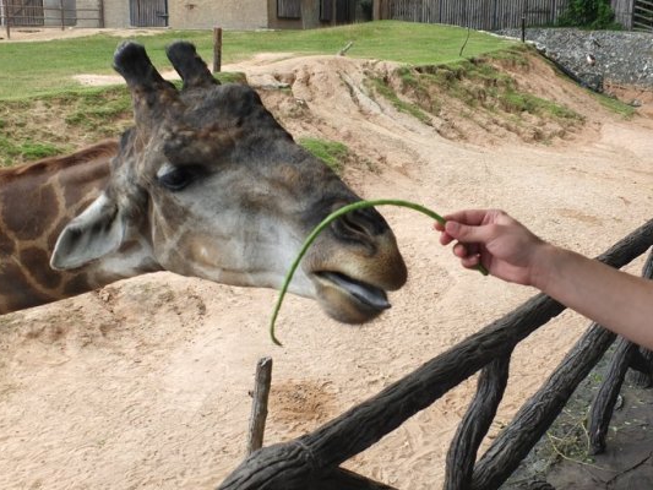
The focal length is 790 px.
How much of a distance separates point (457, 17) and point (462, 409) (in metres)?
27.6

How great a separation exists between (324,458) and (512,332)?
171cm

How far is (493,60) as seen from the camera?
21.0 meters

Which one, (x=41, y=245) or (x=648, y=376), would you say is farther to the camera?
(x=648, y=376)

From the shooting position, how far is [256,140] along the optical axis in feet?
10.2

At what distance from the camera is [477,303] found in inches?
361

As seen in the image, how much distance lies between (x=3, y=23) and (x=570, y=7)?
75.0ft

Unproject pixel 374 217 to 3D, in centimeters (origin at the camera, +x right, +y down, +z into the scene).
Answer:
(17, -10, 284)

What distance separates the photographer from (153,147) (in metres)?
3.11

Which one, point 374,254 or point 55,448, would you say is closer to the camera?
point 374,254

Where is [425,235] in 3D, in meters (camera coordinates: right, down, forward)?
(1.33, -0.12, 10.57)

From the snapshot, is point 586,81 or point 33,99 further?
point 586,81

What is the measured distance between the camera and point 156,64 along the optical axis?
1727 cm

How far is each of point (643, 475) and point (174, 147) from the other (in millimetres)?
3823

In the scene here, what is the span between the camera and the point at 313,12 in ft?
111

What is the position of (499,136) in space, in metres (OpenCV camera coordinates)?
(3.71, -2.33, 16.91)

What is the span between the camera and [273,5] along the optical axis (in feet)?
104

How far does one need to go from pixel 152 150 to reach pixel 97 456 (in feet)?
12.7

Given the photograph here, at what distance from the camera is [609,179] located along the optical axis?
15.1 m

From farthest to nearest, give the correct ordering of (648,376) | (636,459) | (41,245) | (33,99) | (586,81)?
1. (586,81)
2. (33,99)
3. (648,376)
4. (636,459)
5. (41,245)

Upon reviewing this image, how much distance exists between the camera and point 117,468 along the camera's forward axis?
6.10m

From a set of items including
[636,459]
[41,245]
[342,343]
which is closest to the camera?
[41,245]

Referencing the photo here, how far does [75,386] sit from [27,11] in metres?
32.4
